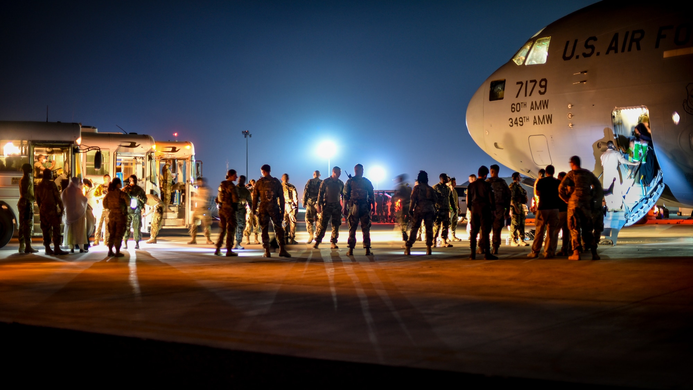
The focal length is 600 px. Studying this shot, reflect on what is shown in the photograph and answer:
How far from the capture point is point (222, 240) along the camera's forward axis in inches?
462

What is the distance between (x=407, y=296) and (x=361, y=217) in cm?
524

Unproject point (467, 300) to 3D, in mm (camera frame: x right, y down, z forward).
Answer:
(1303, 1137, 6484)

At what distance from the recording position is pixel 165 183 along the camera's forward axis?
19047 millimetres

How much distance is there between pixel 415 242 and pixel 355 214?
13.4 ft

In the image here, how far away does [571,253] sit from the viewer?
1193cm

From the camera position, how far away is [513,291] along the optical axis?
23.2ft

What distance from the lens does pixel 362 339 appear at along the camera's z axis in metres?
4.88

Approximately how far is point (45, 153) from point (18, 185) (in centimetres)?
155

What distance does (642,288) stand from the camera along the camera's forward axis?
23.1 feet

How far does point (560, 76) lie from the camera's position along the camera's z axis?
13.1 meters

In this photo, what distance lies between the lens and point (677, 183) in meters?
12.3

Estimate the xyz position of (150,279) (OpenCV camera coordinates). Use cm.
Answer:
(-270, 117, 830)

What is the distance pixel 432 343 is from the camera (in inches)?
185

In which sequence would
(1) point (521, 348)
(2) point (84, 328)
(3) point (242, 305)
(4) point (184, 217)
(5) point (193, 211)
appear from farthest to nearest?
(4) point (184, 217) → (5) point (193, 211) → (3) point (242, 305) → (2) point (84, 328) → (1) point (521, 348)

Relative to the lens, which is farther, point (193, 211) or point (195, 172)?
point (195, 172)

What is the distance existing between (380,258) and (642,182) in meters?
6.10

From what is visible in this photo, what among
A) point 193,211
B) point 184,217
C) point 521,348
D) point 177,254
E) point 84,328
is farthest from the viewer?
point 184,217

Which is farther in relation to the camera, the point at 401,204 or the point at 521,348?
the point at 401,204

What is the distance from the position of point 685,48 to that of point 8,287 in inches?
463

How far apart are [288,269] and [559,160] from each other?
7698mm

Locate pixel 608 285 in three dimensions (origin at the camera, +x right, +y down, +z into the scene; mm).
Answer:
(3189, 1106, 7320)

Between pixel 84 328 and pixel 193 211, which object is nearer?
pixel 84 328
